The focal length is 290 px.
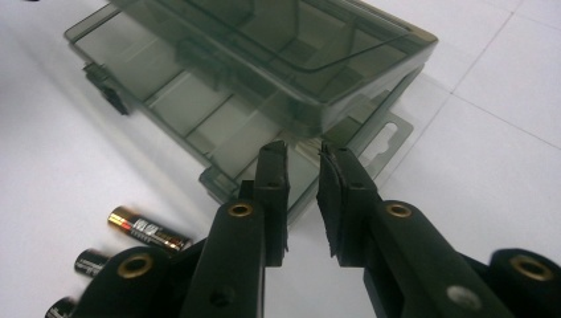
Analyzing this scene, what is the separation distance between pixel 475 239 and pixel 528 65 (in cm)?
14.2

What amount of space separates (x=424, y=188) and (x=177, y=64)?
0.191 m

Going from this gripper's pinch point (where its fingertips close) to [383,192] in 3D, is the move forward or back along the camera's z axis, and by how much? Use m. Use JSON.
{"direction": "forward", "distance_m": 0.060}

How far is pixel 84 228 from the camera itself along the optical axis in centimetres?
17.2

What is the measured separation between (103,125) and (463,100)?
25.4 cm

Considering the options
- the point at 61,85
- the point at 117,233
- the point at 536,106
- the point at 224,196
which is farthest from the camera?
the point at 61,85

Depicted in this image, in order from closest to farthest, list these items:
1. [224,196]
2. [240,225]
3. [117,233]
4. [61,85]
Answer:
[240,225] → [224,196] → [117,233] → [61,85]

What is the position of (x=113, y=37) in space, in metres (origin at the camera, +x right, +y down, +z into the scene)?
(-0.116, -0.084, 0.199)

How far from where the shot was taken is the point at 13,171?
192 millimetres

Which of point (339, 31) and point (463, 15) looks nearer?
point (339, 31)

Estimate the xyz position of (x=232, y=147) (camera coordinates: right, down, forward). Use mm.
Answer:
(-25, -6, 151)

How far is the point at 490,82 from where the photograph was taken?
0.667ft

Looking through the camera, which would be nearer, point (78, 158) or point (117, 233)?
point (117, 233)

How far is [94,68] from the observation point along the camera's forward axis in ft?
0.597

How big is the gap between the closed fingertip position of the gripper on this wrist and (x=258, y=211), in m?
0.042

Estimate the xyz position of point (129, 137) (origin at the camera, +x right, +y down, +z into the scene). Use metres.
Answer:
(-0.105, -0.015, 0.199)

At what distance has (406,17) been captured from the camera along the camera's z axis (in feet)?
0.772

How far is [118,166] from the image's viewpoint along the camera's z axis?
0.190 meters

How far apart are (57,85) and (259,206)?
235mm

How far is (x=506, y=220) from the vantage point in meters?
0.162

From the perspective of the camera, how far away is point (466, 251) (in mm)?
156

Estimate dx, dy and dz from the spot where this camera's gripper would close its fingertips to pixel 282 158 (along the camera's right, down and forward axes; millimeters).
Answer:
(-8, -7, -17)

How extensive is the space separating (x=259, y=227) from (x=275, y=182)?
0.017 metres

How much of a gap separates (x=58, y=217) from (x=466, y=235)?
241 mm

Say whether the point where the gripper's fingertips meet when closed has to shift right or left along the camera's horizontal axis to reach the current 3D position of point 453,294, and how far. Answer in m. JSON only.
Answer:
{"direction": "right", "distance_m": 0.020}

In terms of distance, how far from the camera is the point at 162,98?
0.529 feet

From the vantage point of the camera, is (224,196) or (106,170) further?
(106,170)
